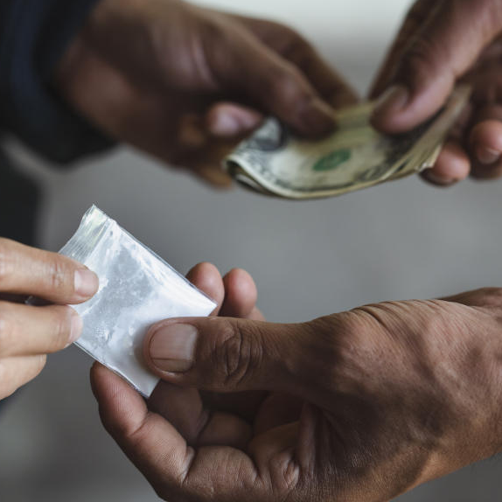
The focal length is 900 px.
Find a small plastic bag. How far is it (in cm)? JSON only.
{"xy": [127, 296], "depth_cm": 32.0}
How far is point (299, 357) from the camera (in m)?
0.300
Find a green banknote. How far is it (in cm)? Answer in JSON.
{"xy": [340, 154], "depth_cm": 48.3}
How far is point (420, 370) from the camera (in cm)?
29.8
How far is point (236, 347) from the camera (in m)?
0.307
